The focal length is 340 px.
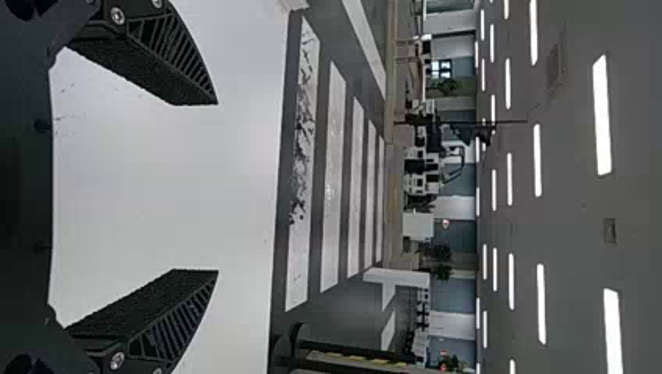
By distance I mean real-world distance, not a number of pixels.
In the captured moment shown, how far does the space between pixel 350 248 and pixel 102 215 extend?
3.864 metres

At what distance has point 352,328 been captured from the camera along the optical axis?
13.820 feet

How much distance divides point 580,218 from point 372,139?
2.924m

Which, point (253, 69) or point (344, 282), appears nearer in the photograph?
point (253, 69)

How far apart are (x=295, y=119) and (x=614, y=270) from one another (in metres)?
3.377

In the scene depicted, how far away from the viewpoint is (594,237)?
3717mm

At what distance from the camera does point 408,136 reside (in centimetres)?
684.7

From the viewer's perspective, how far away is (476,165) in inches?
502.16

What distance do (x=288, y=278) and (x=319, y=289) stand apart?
27.75 inches

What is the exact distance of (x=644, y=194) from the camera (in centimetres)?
282.5

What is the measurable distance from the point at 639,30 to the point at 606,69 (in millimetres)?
553

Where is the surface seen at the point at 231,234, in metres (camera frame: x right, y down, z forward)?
(-0.152, 0.072, 0.495)

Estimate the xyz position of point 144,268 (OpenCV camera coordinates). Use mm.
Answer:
(-198, 86, 347)

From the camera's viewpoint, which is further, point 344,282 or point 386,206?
point 386,206

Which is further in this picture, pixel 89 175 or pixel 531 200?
pixel 531 200

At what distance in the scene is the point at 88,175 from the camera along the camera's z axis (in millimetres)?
291

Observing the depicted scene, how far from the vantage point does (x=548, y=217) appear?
524.1 cm

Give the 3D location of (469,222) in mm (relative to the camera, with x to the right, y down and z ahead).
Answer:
(5019, 1385, 12790)

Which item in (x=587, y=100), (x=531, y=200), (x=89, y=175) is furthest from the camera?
(x=531, y=200)

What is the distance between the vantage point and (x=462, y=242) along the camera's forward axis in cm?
1286.3

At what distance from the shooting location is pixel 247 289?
535 millimetres

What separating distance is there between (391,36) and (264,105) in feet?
22.699

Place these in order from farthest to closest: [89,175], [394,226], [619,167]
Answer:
1. [394,226]
2. [619,167]
3. [89,175]
